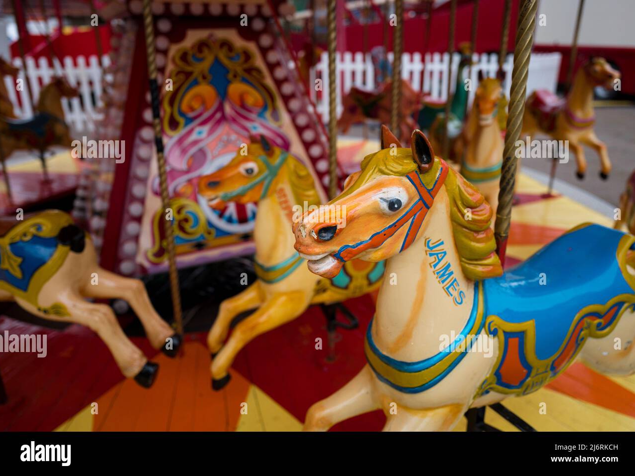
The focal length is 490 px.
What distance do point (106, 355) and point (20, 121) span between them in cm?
323

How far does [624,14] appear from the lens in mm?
10460

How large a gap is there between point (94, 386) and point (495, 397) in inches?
59.8

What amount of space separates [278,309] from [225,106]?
1.27 meters

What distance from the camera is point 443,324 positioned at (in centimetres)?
108

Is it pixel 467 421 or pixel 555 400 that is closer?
pixel 467 421

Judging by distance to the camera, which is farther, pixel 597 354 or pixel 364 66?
pixel 364 66

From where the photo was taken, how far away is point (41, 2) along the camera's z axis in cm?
416

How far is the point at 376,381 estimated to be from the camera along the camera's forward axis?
3.94 ft

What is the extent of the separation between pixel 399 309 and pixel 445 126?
74.8 inches

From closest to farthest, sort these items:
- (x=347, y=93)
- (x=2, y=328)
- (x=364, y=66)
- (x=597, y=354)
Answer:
(x=597, y=354) → (x=2, y=328) → (x=347, y=93) → (x=364, y=66)

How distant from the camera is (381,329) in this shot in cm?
111

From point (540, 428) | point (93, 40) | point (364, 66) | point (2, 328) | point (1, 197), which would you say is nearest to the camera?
point (540, 428)

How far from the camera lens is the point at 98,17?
95.1 inches

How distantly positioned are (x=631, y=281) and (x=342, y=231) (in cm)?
88

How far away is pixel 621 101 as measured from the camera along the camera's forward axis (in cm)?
1027

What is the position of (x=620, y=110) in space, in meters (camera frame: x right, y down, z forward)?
(5.75, -2.43, 9.21)

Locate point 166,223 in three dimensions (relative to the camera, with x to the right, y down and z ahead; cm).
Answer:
(-54, -5, 172)

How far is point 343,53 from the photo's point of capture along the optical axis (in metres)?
8.77

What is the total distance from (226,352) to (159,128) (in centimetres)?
83

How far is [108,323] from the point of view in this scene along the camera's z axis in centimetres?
176

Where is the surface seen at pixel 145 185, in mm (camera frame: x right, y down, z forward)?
(-860, -260, 2427)

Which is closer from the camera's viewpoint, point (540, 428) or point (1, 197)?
point (540, 428)
